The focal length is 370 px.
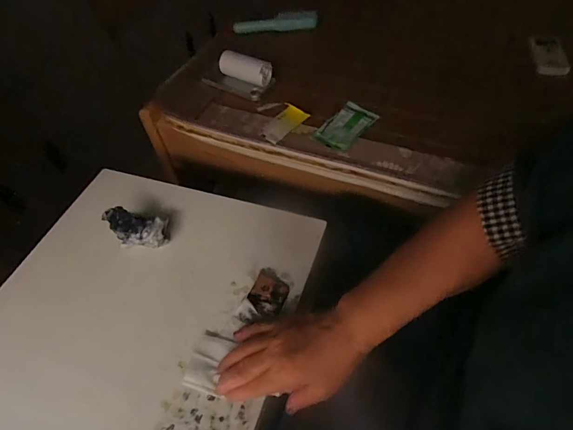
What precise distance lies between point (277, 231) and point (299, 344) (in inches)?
7.75

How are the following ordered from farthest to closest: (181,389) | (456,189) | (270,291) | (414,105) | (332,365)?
1. (414,105)
2. (456,189)
3. (270,291)
4. (181,389)
5. (332,365)

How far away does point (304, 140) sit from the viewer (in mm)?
622

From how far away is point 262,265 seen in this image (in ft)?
1.62

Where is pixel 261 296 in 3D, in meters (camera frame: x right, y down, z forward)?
(-0.031, 0.101, 0.464)

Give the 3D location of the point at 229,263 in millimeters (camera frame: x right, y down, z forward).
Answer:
(-77, 66, 504)

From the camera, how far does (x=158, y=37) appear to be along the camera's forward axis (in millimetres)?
878

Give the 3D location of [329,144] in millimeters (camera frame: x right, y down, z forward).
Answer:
(71, -115, 612)

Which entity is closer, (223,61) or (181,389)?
(181,389)

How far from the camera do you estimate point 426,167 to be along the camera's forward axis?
568 millimetres

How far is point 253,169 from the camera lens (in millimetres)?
727

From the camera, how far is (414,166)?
575mm

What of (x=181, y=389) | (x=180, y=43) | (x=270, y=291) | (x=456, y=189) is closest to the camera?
(x=181, y=389)

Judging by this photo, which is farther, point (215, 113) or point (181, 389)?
point (215, 113)

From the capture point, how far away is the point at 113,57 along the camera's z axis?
0.89m

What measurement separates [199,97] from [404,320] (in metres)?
0.55

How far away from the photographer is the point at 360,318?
35.8 cm

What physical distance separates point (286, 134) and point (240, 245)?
0.22 metres

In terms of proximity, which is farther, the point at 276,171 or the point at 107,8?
the point at 107,8

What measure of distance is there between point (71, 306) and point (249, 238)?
0.27 metres

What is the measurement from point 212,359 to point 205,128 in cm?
41.2

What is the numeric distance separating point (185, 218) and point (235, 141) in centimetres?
18.5

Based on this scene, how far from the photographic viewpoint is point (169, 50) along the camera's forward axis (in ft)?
2.98
